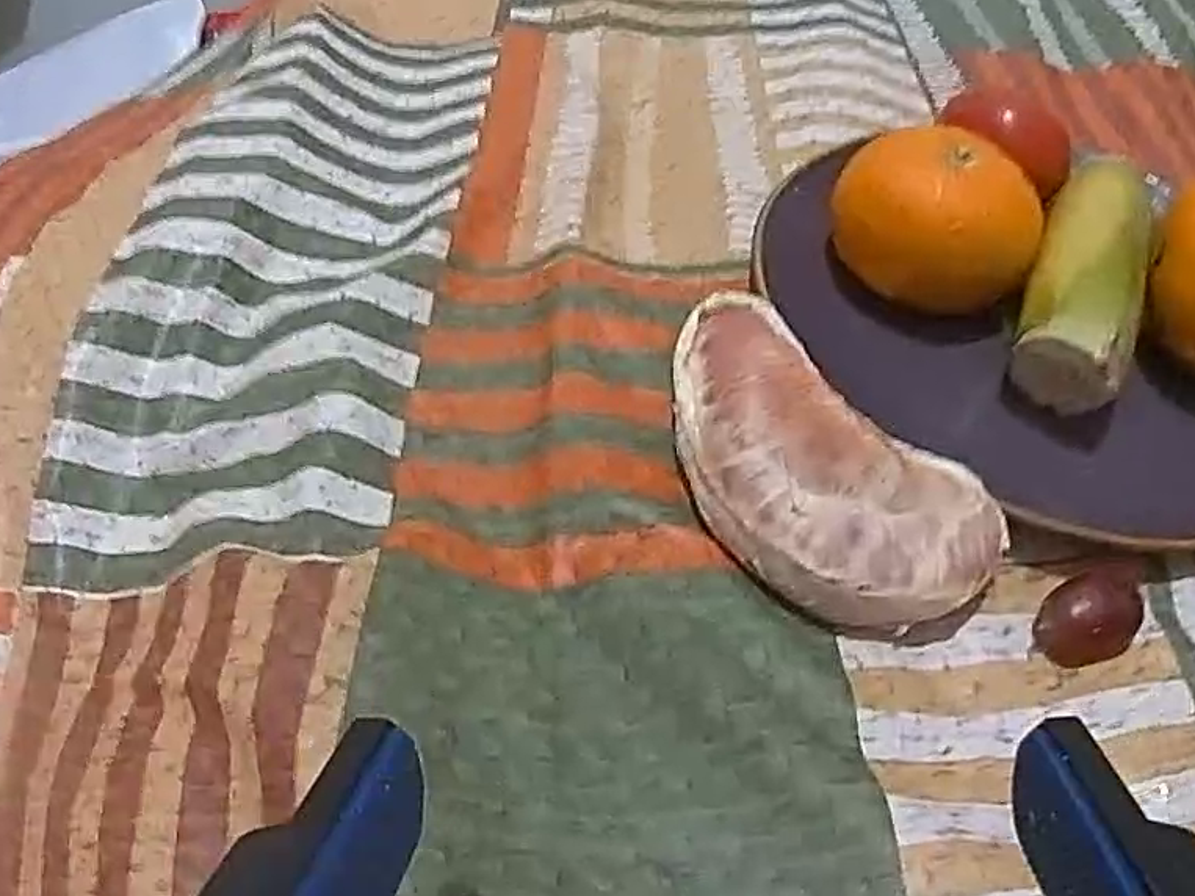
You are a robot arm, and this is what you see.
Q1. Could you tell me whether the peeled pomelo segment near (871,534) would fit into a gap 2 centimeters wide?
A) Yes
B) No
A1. B

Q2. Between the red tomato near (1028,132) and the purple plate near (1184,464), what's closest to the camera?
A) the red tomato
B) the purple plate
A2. B

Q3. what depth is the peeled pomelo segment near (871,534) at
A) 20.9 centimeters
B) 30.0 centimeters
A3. A

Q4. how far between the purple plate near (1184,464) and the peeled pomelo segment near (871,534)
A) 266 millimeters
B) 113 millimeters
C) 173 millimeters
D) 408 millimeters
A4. B

